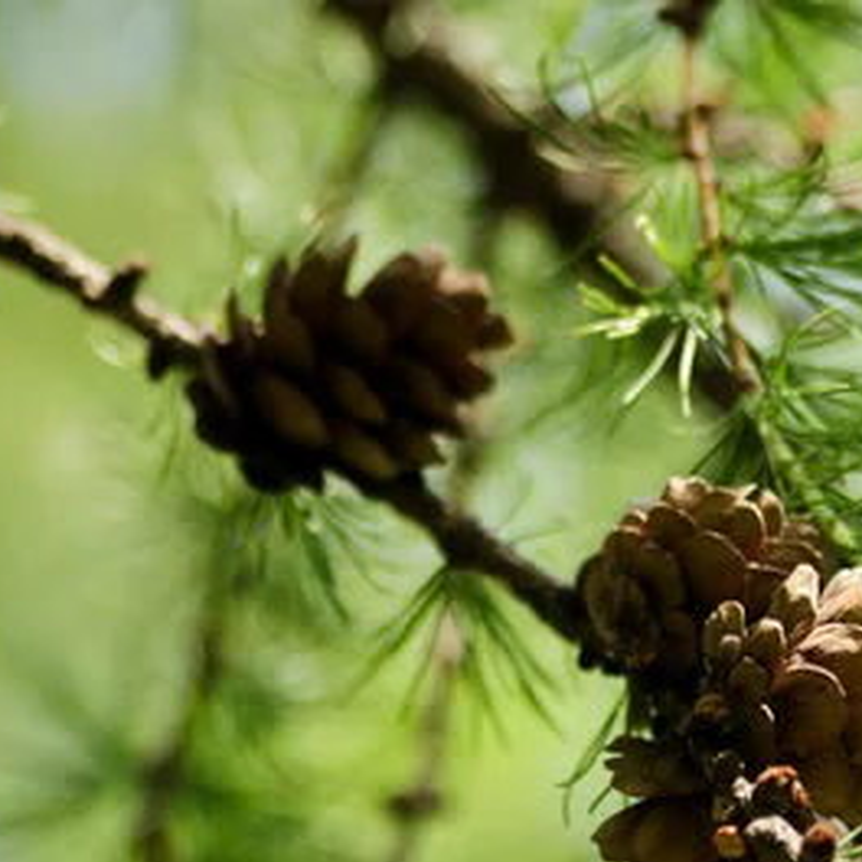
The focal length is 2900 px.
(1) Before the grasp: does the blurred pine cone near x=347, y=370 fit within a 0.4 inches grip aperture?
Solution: No
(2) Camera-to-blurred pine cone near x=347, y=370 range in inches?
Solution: 10.2 inches
